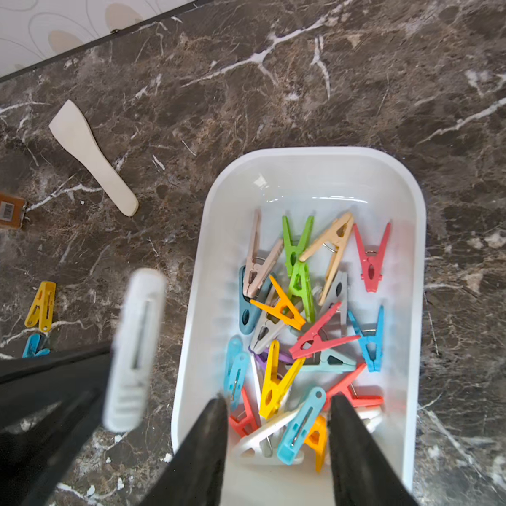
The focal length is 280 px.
(1) If a person described the blue clothespin at (299, 427) as being to the left of the yellow clothespin at (40, 313) here, did they get it right?
Solution: no
(2) Tapping the yellow clothespin at (40, 313) on its left side as the camera sees it: will that move the yellow clothespin at (40, 313) away from the blue clothespin at (299, 427)?
Solution: no
